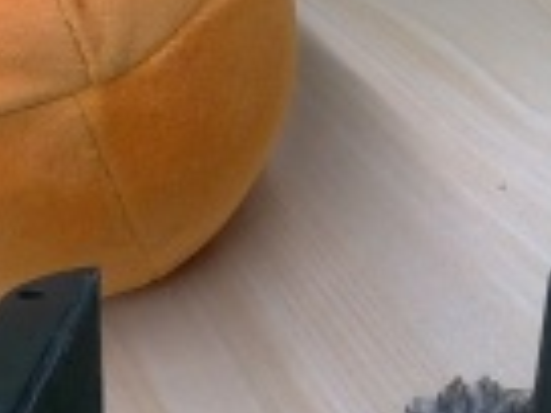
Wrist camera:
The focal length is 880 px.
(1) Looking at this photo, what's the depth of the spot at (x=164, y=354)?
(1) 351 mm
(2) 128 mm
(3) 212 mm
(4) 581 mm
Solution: (3) 212 mm
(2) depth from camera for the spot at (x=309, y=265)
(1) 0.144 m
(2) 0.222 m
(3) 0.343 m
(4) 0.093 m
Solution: (2) 0.222 m
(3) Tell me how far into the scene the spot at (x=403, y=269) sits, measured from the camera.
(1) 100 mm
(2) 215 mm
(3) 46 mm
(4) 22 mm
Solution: (2) 215 mm
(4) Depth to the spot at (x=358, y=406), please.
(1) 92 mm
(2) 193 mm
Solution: (2) 193 mm
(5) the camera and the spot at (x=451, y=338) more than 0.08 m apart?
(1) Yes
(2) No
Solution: (1) Yes
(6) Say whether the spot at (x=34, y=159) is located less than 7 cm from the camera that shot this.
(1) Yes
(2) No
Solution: (2) No
